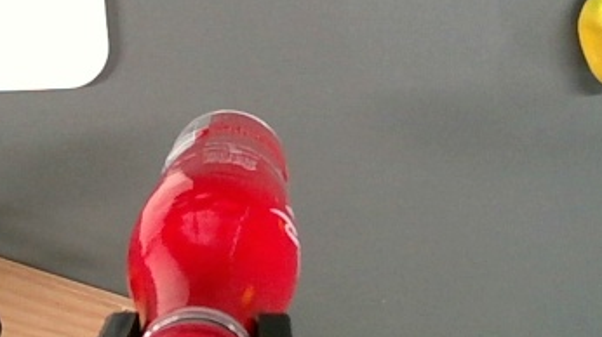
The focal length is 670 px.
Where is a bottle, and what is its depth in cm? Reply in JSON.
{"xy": [213, 261], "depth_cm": 17.3}
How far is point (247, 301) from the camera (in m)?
0.168
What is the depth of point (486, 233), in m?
0.595
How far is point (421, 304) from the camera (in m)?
0.615
